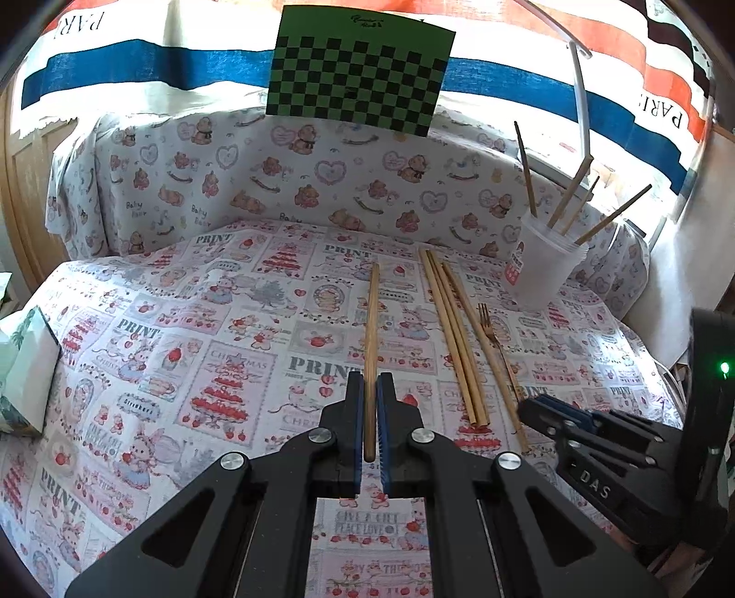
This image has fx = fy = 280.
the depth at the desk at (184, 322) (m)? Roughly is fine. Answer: 0.19 m
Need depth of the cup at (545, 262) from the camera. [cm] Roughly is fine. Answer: 27 cm
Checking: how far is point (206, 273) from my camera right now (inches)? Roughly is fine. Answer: 10 in
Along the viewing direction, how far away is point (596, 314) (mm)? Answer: 345 mm
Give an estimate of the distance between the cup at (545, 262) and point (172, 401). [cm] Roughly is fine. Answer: 37 cm
